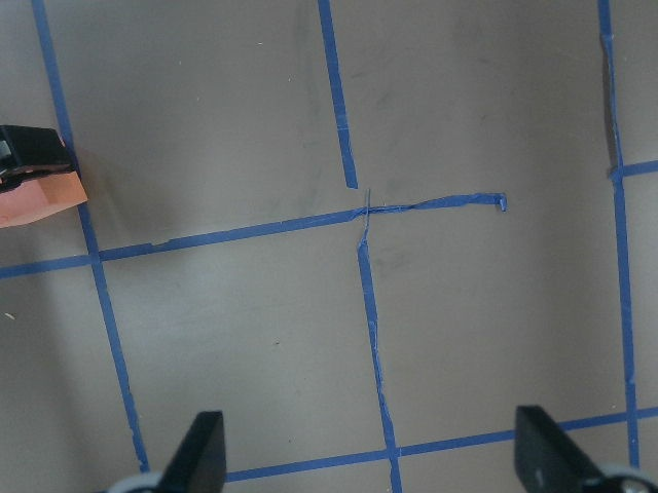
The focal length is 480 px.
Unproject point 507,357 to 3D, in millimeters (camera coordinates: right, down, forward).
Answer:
(170, 106, 459)

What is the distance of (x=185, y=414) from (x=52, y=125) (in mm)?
295

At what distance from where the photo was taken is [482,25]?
41.1 centimetres

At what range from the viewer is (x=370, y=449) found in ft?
1.55

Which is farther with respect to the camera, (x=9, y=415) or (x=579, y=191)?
(x=9, y=415)

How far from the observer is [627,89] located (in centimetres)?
42.0

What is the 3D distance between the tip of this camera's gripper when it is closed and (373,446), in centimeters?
34.3

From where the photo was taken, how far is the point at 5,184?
1.088ft

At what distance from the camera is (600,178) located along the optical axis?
43.2 centimetres

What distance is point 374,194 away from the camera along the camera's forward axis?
1.424 ft

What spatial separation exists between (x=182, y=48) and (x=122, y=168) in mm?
118

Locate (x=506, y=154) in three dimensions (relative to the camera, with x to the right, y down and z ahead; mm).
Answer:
(158, -84, 429)

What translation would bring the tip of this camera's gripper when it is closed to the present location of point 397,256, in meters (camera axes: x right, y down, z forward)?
(0.050, -0.050, 0.283)

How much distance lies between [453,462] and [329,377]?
0.15 meters

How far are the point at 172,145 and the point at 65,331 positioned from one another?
0.21 metres

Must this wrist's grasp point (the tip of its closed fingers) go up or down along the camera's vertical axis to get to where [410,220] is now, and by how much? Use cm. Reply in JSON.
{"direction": "up", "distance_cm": 8.3}

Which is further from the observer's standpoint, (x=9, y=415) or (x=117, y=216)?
(x=9, y=415)

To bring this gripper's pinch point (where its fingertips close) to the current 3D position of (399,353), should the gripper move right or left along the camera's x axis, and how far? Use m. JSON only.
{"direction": "right", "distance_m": 0.054}

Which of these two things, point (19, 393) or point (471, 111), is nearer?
point (471, 111)

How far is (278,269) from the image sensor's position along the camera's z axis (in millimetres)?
445

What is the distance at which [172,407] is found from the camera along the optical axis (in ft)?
1.53

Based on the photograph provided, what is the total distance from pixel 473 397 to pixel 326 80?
0.33 m

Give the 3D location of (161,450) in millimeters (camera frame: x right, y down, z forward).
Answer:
(-167, 201, 472)

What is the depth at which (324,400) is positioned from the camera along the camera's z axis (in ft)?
1.52

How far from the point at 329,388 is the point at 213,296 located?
0.469ft
